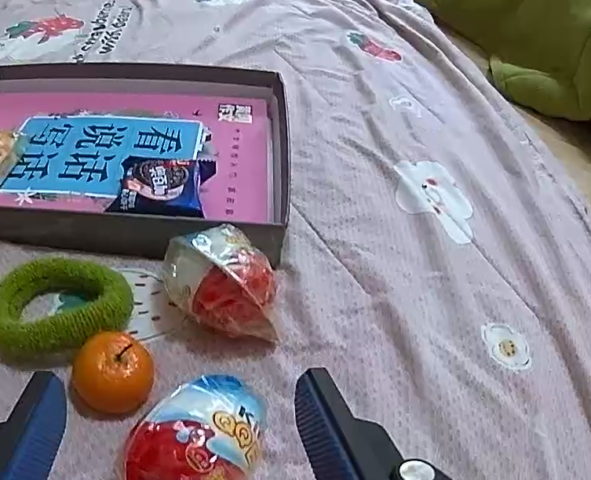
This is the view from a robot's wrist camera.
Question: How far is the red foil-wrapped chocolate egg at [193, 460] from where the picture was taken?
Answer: 5.9 inches

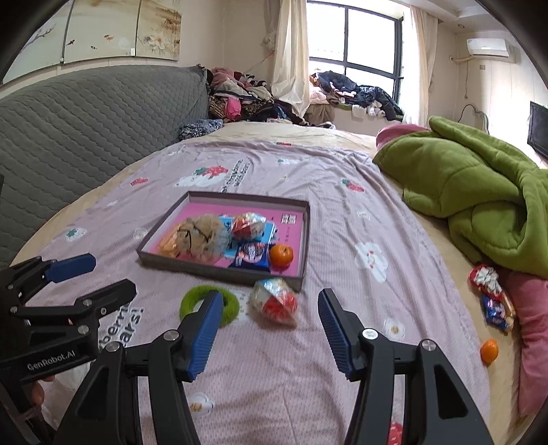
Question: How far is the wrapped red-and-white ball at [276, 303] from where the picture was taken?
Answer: 9.3 inches

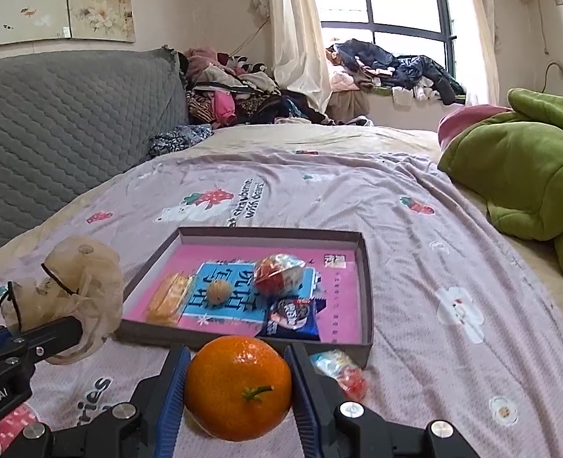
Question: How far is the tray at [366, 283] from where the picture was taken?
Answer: 14.4 inches

